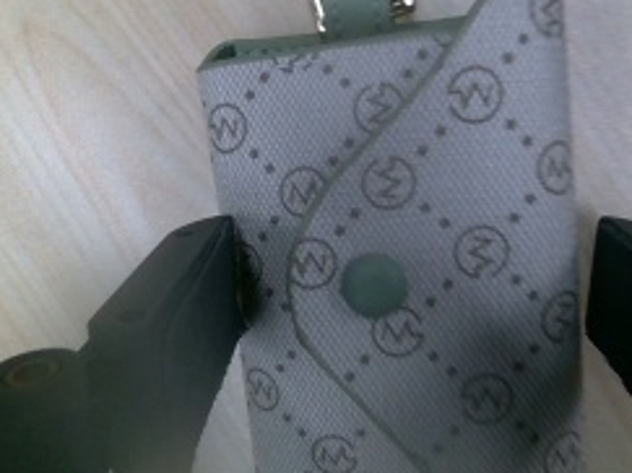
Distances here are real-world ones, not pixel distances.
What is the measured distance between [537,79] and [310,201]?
41 mm

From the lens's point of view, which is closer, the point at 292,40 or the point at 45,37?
the point at 292,40

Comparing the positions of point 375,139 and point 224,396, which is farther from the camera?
point 224,396

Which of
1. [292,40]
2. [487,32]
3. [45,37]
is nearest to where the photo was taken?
[487,32]

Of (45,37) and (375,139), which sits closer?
(375,139)

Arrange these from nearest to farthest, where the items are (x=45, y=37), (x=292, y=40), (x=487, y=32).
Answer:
(x=487, y=32)
(x=292, y=40)
(x=45, y=37)

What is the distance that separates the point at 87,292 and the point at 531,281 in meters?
0.100

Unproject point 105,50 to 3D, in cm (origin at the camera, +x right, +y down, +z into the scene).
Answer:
(-4.5, -4.0, 12.4)

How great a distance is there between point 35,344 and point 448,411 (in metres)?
0.103

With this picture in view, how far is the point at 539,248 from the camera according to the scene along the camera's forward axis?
0.087 meters

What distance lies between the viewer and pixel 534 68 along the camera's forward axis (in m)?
0.083

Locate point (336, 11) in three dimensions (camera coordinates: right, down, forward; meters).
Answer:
(0.004, -0.040, 0.099)

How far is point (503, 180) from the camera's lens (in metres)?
0.085

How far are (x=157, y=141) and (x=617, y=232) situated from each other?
0.093m

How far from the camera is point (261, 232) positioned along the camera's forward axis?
100mm

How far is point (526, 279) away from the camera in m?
0.088

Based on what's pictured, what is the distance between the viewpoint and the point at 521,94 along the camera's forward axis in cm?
8.3

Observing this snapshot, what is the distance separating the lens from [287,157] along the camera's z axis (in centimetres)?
9.6

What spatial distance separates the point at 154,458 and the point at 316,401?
0.040 meters

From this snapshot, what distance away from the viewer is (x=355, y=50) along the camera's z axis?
9.1 cm

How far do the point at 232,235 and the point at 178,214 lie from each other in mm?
29

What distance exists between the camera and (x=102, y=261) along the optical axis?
0.135 metres

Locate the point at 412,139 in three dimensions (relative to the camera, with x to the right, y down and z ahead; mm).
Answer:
(15, -15, 85)
